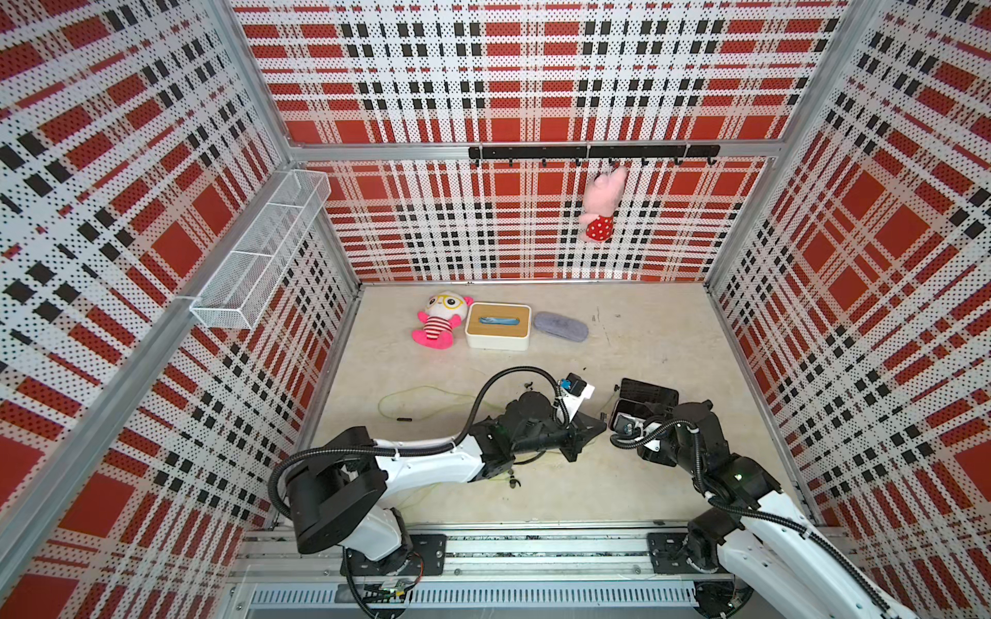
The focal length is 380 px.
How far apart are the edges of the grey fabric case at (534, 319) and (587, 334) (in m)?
0.158
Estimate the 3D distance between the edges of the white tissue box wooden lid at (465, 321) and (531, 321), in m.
0.185
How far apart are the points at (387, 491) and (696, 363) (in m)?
0.887
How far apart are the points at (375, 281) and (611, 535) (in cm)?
101.1
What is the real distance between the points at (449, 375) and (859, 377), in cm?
89.9
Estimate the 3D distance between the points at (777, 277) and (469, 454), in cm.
89.5
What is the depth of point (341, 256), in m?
1.153
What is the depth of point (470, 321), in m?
1.066
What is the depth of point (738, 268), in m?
1.144
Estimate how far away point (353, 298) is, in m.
1.257
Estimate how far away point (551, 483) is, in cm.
84.2
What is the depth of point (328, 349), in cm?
113.3
